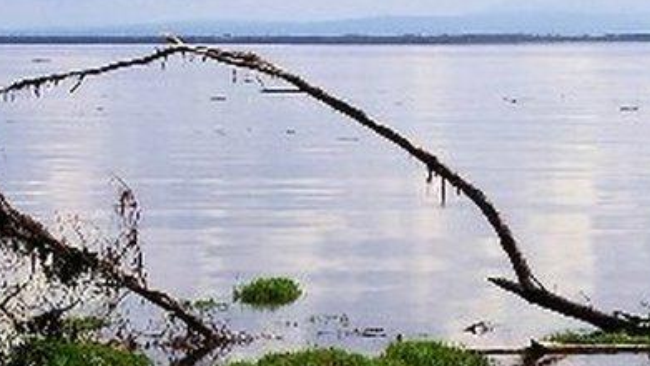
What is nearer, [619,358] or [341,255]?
[619,358]

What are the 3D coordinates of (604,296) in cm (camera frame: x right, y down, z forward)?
(562, 229, 3597)

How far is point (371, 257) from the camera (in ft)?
141

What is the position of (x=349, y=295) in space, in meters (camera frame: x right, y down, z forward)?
(0.51, 2.27, 36.38)

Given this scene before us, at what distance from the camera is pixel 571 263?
41.1 m

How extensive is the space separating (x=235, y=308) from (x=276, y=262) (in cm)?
737

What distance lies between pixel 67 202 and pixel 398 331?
2405 centimetres

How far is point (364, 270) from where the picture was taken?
40416 mm

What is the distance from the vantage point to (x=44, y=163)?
7151 cm

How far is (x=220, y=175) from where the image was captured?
66708 millimetres

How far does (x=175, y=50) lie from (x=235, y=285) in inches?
471

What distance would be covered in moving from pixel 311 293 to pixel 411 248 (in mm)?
8847

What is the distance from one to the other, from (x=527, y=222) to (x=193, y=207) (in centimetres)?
1071

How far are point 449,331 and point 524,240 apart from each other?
14328mm

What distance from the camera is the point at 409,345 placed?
28.3 m

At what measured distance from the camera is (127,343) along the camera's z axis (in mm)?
29382

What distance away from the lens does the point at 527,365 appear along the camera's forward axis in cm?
2833

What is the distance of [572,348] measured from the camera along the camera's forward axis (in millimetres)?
28703

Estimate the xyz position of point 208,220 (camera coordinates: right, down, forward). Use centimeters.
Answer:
(-327, 106, 5079)
